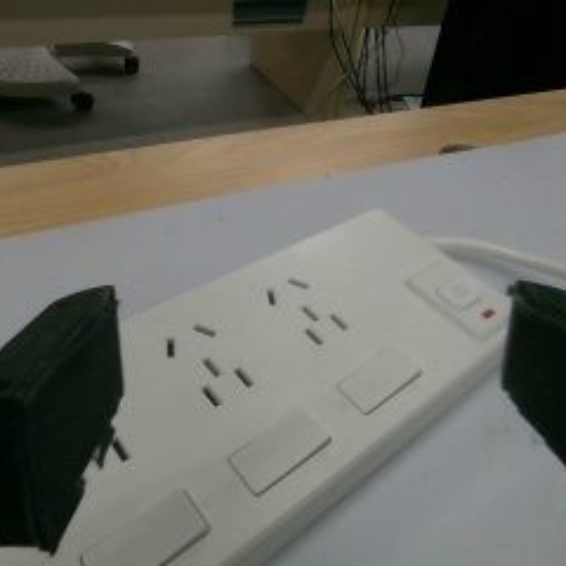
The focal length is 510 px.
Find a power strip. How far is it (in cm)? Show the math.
Pixel: (298, 364)
Edges: (146, 312), (315, 518)
Apparent size = √((315 - 146)² + (518 - 312)²) = 266 px
Real size ≈ 8.7 cm
Depth = focal length × real size / apparent size = 510 × 8.7 / 266 = 16.7 cm
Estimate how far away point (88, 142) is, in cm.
149.1
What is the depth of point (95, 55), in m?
1.82
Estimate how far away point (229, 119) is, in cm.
168.5
